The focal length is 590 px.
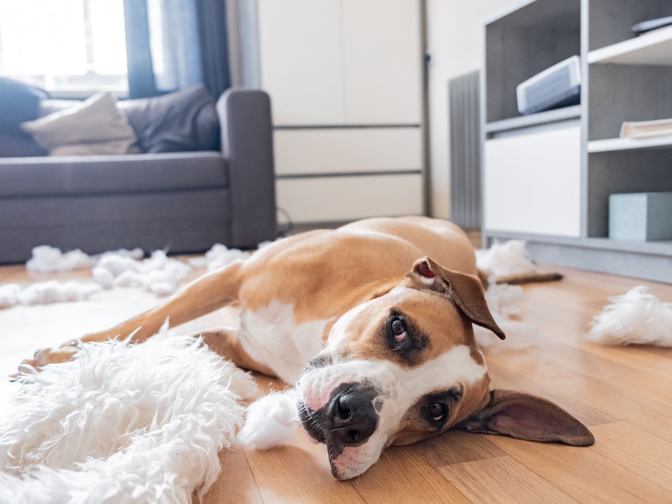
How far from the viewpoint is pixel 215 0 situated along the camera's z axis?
528 centimetres

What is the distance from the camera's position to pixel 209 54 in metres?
5.36

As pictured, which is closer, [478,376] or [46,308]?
[478,376]

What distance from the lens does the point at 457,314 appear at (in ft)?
3.52

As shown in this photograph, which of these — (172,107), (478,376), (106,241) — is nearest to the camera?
(478,376)

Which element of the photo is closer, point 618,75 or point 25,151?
point 618,75

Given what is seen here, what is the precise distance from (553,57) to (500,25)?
388 mm

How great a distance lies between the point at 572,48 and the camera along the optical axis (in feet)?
11.3

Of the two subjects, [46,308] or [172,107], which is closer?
[46,308]

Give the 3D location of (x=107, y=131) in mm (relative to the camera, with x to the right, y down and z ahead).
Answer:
(-1661, -875, 4240)

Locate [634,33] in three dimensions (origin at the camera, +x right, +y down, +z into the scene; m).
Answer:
(1.34, -0.98, 2.64)

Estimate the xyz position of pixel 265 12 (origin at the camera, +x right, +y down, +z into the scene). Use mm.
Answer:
(-582, -1977, 4844)

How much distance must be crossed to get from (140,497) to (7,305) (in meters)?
1.92

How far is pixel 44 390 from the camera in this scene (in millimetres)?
996

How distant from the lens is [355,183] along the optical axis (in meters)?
5.19

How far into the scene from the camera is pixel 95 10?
5373 millimetres

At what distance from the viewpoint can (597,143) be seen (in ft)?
8.30

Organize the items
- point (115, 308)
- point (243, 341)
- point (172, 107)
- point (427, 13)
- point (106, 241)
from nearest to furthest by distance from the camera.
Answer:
point (243, 341)
point (115, 308)
point (106, 241)
point (172, 107)
point (427, 13)

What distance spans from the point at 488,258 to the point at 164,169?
2.13 meters

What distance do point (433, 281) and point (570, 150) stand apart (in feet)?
6.11

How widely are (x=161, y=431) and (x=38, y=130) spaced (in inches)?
154

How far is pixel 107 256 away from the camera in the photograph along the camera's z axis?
319cm

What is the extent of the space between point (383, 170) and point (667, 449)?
4.42m
